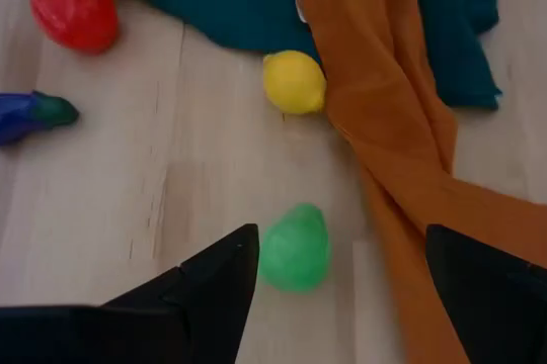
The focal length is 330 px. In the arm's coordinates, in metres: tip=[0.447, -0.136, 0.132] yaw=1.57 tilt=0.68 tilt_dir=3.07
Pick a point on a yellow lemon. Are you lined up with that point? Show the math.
Yellow lemon: pixel (293, 74)
Spot straight below the gripper: (324, 266)
Gap right in the picture ≈ -0.021 m
Gap up in the picture ≈ 0.129 m
Picture right, in the arm's axes = (cos(yaw), sin(yaw)) = (cos(1.57), sin(1.57)) = (0.001, 1.000)
Picture up, in the arm's axes = (-sin(yaw), cos(yaw)) = (-1.000, 0.001)
Move = gap right * picture right + gap up * picture up = -0.021 * (0.001, 1.000) + 0.129 * (-1.000, 0.001) = (-0.129, -0.021) m
New position = tip + move = (0.447, -0.136) + (-0.129, -0.021) = (0.318, -0.157) m
Length of the move = sqrt((-0.129)^2 + (-0.021)^2) = 0.131 m
Lined up (within 0.02 m)? 0.131 >= 0.02, so no
